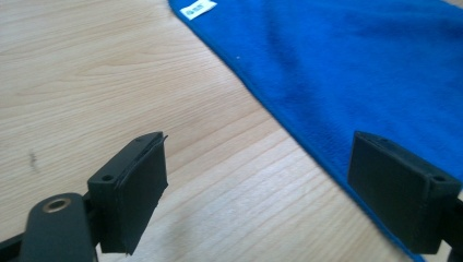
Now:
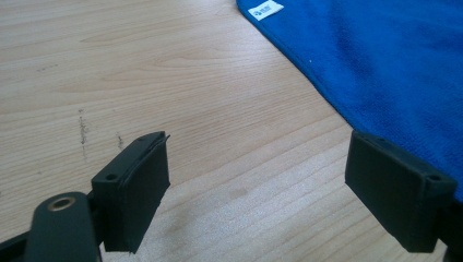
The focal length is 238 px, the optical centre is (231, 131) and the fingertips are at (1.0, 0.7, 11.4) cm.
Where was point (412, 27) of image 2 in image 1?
[341, 17]
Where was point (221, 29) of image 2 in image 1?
[152, 31]
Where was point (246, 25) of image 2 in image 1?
[177, 26]
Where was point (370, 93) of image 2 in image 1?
[294, 85]
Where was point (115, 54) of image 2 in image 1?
[34, 66]
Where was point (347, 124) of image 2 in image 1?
[273, 118]
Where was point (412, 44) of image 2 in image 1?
[340, 32]
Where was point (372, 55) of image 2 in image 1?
[297, 46]
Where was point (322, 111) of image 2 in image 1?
[250, 106]
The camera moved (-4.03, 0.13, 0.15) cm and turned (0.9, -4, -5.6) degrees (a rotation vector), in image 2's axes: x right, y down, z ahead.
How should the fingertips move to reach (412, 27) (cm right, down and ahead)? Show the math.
Same point in image 1: (341, 17)
Lens distortion: small
Without the rotation = (341, 17) rotated by (-0.9, 4, 5.6) degrees = (372, 30)
Shift in x = 372 - 412 = -40 px
Pixels from centre = 372 - 231 = 141 px
Depth = (focal length * move right - pixels from centre * move ahead) / shift = (238 * (-4.03) - 141 * 0.15) / (-40) = (-959.14 - 21.15) / (-40) = -980.29 / (-40) = 24.5 cm
Right of the camera ~ 18.8 cm
Down from the camera ~ -10.8 cm
Offset = (right, down, depth) - fingertips = (18.8, -10.8, 24.5) - (1.0, 0.7, 11.4) = (17.8, -11.5, 13.1) cm
Between the fingers? no
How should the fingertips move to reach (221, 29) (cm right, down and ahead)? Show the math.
Same point in image 1: (152, 31)
Lens distortion: small
Without the rotation = (152, 31) rotated by (-0.9, 4, 5.6) degrees = (180, 31)
Shift in x = 180 - 221 = -41 px
Pixels from centre = 180 - 231 = -51 px
Depth = (focal length * move right - pixels from centre * move ahead) / shift = (238 * (-4.03) - (-51) * 0.15) / (-41) = (-959.14 - (-7.65)) / (-41) = -951.49 / (-41) = 23.2 cm
Right of the camera = (x - centre x) * depth / focal length = (221 - 231) * 23.2 / 238 = -1.0 cm
Down from the camera = (y - centre y) * depth / focal length = (29 - 131) * 23.2 / 238 = -9.9 cm
Offset = (right, down, depth) - fingertips = (-1.0, -9.9, 23.2) - (1.0, 0.7, 11.4) = (-2.0, -10.6, 11.8) cm
Between the fingers? no
